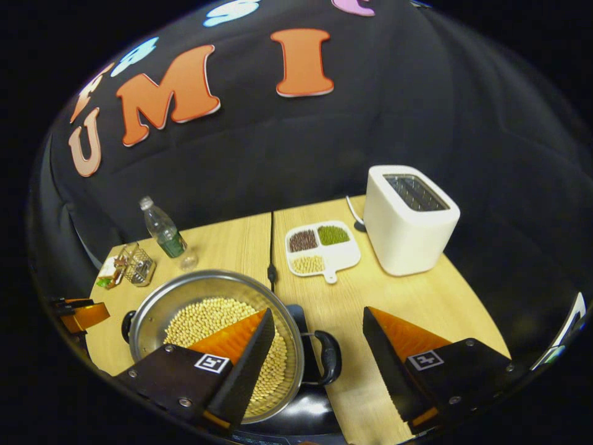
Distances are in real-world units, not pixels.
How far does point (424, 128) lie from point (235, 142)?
60.3 cm

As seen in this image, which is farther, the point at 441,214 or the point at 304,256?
the point at 304,256

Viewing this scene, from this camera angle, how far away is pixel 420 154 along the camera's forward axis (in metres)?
0.553

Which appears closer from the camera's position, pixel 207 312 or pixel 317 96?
pixel 207 312

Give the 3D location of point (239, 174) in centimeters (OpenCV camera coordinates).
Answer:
(-17.1, -16.0, 55.0)

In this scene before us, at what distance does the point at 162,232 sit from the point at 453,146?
3.187ft

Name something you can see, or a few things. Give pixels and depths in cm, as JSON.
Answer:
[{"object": "bean-filled steel pot", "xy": [209, 309], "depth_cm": 24.3}]

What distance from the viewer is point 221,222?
64.3cm

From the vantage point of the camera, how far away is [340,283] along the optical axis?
353mm

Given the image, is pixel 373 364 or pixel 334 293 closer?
pixel 373 364

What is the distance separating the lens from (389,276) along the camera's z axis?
342 millimetres

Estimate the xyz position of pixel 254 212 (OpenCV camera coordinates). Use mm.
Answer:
(-139, -36, 644)

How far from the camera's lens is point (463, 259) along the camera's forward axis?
23.61 inches

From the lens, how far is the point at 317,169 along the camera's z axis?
1.882 ft

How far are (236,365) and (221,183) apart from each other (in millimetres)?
570

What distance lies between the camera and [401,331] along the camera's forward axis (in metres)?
0.088

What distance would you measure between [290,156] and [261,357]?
0.539 meters

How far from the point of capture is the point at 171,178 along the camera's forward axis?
514 mm
